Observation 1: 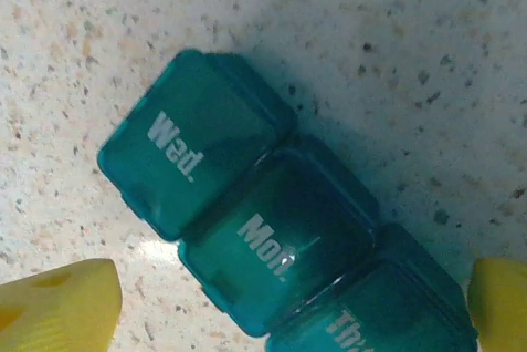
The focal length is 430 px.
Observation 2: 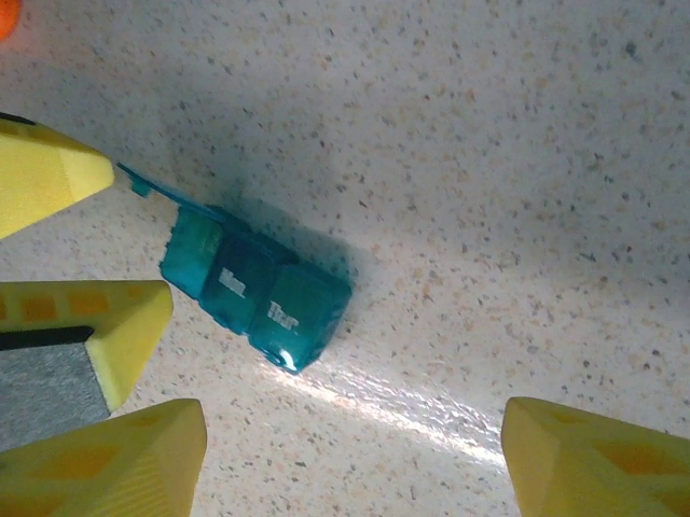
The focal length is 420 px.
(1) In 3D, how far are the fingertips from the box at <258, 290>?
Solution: It measures 3.6 in.
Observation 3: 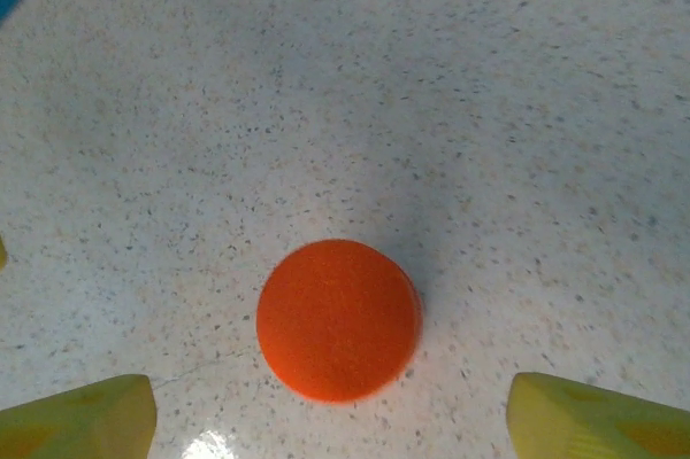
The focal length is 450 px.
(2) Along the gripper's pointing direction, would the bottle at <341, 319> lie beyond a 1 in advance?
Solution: Yes
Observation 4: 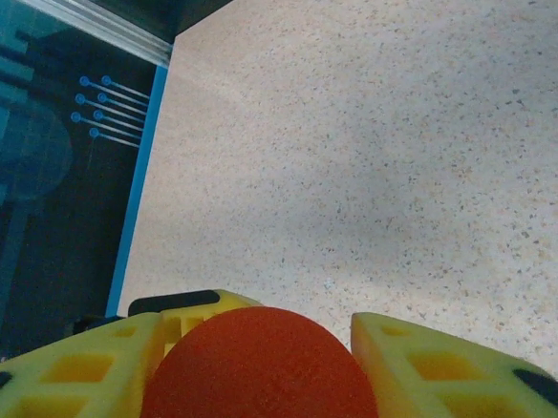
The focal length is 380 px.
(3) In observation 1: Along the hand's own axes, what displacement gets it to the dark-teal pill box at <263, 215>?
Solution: It's 0.2 in to the left, 0.6 in up and 0.2 in forward.
